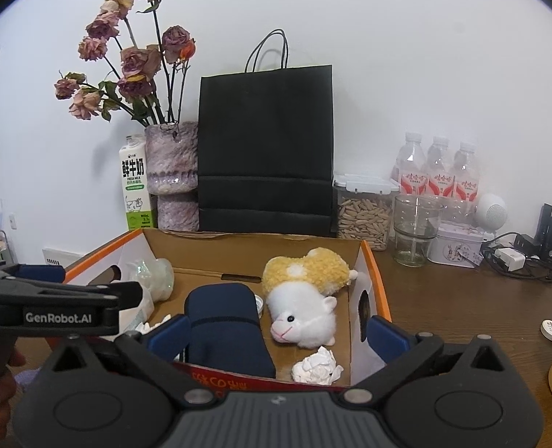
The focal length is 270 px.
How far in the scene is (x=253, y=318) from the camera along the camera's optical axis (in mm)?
236

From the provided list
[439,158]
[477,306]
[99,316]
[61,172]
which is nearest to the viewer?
[99,316]

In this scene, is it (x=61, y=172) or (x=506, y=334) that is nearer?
(x=506, y=334)

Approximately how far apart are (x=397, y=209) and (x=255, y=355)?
0.363 m

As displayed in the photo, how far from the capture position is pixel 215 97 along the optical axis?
464 millimetres

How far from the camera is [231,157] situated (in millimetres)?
487

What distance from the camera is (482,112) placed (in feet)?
1.400

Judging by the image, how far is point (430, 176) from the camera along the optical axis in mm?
465

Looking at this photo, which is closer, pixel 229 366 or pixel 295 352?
pixel 229 366

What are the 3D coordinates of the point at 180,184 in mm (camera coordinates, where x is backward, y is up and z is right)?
(-522, 83, -192)

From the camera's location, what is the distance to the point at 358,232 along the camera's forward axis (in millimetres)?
475

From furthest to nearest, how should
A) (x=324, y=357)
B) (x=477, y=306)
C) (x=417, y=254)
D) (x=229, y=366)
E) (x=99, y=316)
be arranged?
(x=417, y=254) → (x=477, y=306) → (x=324, y=357) → (x=229, y=366) → (x=99, y=316)

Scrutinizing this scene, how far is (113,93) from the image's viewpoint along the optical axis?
0.481 meters

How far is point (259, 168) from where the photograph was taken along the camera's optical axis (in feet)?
1.578

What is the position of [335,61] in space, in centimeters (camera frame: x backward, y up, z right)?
(-48.6, 34.5, 12.2)

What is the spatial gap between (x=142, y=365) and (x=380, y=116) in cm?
57.0

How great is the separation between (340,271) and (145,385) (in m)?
0.270

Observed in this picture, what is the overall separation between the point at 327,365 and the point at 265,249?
0.189 m

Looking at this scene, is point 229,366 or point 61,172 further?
point 61,172

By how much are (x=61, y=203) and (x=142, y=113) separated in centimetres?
64.9

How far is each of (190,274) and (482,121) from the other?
2.152ft

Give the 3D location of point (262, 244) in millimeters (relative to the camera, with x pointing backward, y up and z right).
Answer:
(-359, -28, -18)

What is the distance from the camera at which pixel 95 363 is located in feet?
0.190
